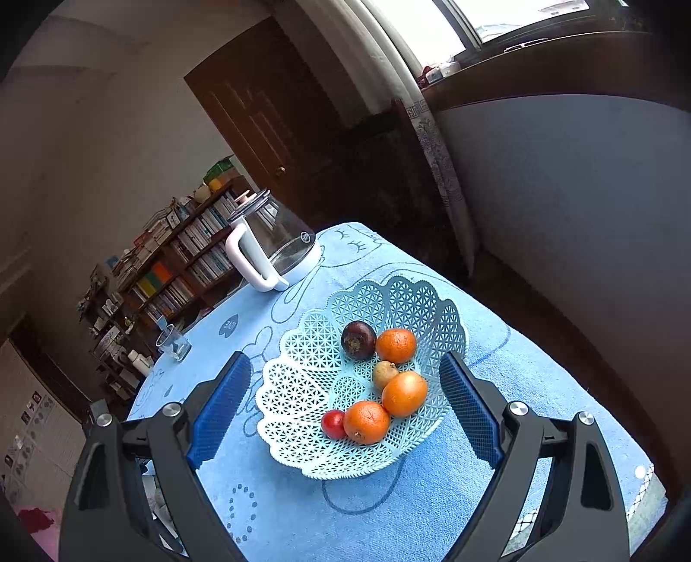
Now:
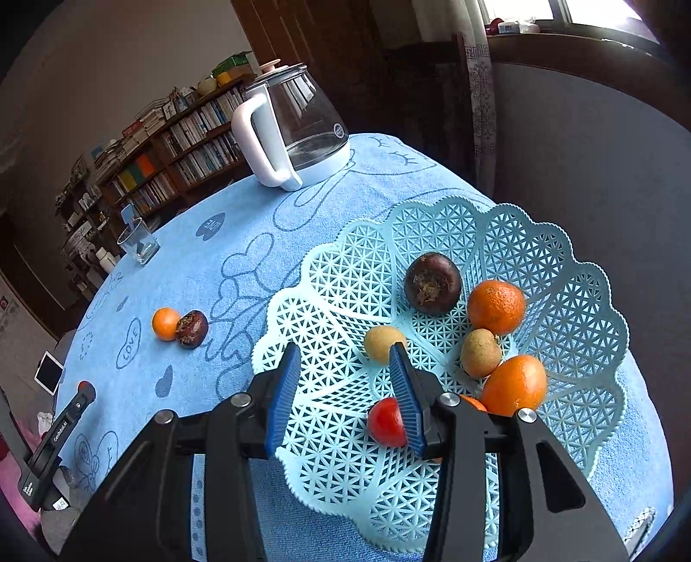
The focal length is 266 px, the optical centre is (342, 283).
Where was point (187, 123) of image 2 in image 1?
[191, 230]
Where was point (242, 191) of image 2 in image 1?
[248, 295]
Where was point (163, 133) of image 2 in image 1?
[172, 241]
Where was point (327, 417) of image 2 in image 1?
[301, 427]
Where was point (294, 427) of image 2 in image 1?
[280, 431]
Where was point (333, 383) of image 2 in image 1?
[306, 409]
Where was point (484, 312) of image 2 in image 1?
[382, 350]
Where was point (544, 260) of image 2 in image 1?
[426, 304]
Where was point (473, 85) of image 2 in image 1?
[424, 142]
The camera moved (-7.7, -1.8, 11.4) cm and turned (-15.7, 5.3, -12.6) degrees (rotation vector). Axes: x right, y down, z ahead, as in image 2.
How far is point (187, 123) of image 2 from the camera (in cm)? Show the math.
Same point in image 1: (191, 230)
Lens distortion: too large to triangulate
Depth ≈ 130.9 cm
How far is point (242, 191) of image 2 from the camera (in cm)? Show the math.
Same point in image 1: (248, 295)
Lens distortion: too large to triangulate
Depth ≈ 45.2 cm
